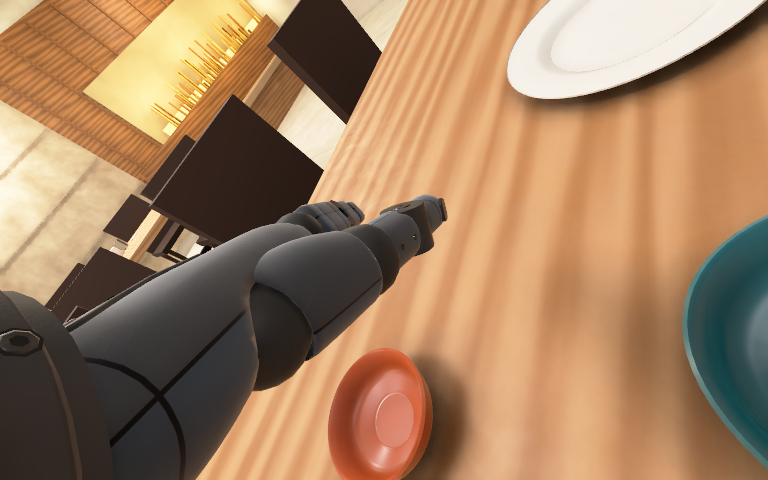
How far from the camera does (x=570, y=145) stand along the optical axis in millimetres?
312

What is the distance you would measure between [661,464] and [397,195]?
1.185 ft

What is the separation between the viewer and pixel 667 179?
0.240m

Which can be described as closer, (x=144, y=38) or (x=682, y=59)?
(x=682, y=59)

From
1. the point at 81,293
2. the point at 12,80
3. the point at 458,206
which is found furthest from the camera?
the point at 12,80

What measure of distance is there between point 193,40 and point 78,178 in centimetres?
242.6

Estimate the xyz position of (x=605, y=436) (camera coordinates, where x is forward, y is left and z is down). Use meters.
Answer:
(0.190, -0.125, 0.111)

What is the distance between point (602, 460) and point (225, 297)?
0.224m

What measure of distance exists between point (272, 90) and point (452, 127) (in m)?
5.116

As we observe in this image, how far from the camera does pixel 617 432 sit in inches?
7.38

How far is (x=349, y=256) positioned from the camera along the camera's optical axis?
87 mm

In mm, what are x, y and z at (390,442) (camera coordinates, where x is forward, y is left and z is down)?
(268, -5, 161)

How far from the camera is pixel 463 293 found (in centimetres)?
30.5

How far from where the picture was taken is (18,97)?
3473 millimetres

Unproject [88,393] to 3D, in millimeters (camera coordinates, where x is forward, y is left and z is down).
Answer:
(41, 36, 19)

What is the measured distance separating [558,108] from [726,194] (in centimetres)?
17.6

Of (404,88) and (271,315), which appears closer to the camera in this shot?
(271,315)

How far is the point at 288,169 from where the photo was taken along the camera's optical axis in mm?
1149

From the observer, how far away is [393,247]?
3.97 inches

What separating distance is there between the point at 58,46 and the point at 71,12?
468 mm

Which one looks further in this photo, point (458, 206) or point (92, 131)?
point (92, 131)

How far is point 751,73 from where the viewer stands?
0.240 metres

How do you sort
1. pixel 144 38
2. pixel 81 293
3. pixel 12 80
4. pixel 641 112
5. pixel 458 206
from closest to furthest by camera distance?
pixel 641 112 → pixel 458 206 → pixel 81 293 → pixel 12 80 → pixel 144 38
